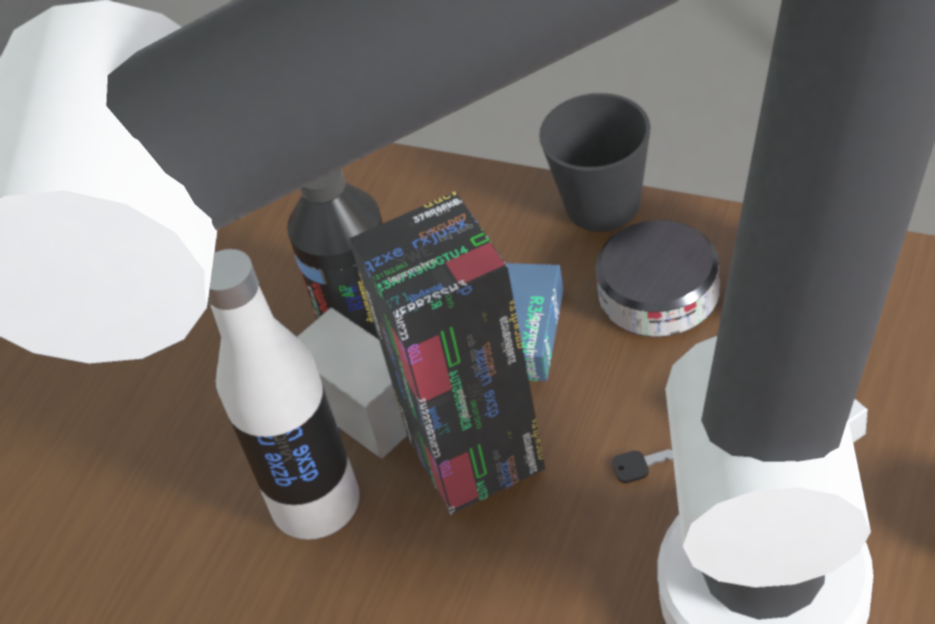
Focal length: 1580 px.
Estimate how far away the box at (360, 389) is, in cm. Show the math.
Physical span: about 10.4 cm
Edges: (326, 312), (389, 452)
Span in the image = sqrt((389 - 326)^2 + (452 - 312)^2) = 154 px
Distance = focal length * physical span / span in the image = 1580 * 10.4 / 154 = 106.7 cm
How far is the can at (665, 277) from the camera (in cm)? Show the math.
Physical span: about 8.4 cm
Edges: (597, 284), (719, 272)
Span in the image = sqrt((719 - 597)^2 + (284 - 272)^2) = 123 px
Distance = focal length * physical span / span in the image = 1580 * 8.4 / 123 = 107.9 cm
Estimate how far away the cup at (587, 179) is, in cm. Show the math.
Physical span: about 9.9 cm
Edges: (581, 227), (600, 92)
Span in the image = sqrt((600 - 581)^2 + (227 - 92)^2) = 136 px
Distance = focal length * physical span / span in the image = 1580 * 9.9 / 136 = 115.0 cm
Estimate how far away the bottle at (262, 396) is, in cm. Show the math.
Physical span: about 5.8 cm
Edges: (227, 411), (319, 374)
Span in the image = sqrt((319 - 227)^2 + (411 - 374)^2) = 99 px
Distance = focal length * physical span / span in the image = 1580 * 5.8 / 99 = 92.6 cm
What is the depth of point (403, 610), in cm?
98.3
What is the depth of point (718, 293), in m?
1.099
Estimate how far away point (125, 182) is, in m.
0.552
